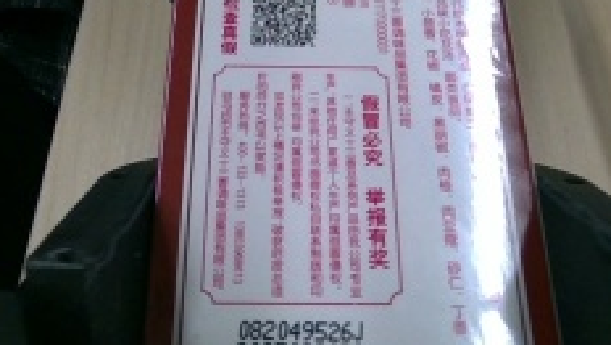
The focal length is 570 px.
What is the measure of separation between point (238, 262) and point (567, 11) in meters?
0.185

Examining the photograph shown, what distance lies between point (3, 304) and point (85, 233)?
0.012 metres

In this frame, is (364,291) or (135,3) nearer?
(364,291)

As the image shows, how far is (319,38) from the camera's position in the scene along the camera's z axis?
0.283ft

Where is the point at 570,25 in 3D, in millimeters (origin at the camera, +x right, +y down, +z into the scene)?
(95, -53, 208)

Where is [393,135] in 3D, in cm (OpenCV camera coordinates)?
(1.3, -0.5, 8.2)

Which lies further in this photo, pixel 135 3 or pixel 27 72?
pixel 27 72

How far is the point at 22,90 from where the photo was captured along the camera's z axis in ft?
0.913

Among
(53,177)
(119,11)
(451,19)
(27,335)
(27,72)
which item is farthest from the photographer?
(27,72)

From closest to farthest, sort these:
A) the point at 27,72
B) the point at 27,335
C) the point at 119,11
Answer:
the point at 27,335, the point at 119,11, the point at 27,72

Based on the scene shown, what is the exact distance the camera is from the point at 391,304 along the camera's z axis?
74 mm

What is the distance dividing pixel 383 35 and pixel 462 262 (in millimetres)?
35

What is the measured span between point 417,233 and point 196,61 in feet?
0.132

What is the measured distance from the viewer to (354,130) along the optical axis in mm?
82

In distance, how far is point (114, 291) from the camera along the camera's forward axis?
0.065 metres

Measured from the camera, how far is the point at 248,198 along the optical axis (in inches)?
3.08

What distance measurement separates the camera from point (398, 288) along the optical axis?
7.5 cm

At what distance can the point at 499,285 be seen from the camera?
2.99 inches

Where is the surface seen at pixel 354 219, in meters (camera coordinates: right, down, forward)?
(0.006, 0.006, 0.078)

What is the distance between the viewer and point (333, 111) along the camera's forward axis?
0.272 feet

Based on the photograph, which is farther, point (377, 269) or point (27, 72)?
point (27, 72)

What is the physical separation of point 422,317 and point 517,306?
0.013 meters

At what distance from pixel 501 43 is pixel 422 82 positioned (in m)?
0.014
